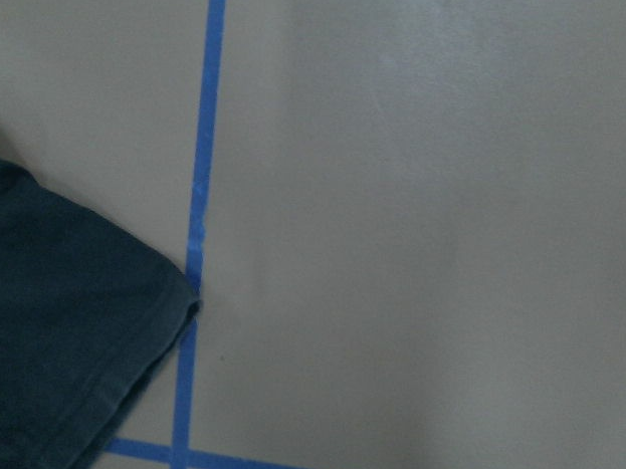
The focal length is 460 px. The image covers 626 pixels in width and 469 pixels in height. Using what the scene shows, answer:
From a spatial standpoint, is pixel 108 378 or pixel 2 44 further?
pixel 2 44

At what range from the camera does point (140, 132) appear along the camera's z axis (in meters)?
0.265

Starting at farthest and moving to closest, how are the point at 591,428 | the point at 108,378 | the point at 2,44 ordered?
the point at 2,44 > the point at 108,378 > the point at 591,428

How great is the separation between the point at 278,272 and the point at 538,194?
0.452 feet

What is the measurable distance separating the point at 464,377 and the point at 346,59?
0.574 ft

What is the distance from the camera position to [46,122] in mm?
275

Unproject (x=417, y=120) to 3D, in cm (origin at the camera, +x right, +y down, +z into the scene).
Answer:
(5.4, -5.9, 24.0)

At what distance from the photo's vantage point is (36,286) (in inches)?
10.43

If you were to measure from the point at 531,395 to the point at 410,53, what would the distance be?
183 millimetres

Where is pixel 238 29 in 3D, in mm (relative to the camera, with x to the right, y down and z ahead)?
(-41, -113, 256)

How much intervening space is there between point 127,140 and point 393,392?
20.2cm

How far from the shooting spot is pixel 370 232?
9.56 inches

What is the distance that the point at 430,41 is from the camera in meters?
0.240

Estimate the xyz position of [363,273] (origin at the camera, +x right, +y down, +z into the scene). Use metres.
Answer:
(0.026, 0.021, 0.243)

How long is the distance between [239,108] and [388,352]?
15.3cm

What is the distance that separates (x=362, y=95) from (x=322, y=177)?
0.048m

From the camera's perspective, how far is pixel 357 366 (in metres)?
0.242

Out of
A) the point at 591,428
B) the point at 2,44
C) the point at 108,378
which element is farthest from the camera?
the point at 2,44

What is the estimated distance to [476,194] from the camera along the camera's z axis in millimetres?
235

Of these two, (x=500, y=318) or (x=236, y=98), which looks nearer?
(x=500, y=318)

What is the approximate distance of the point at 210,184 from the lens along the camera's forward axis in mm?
257

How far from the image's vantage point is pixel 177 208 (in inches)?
10.25

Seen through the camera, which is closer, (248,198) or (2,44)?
(248,198)
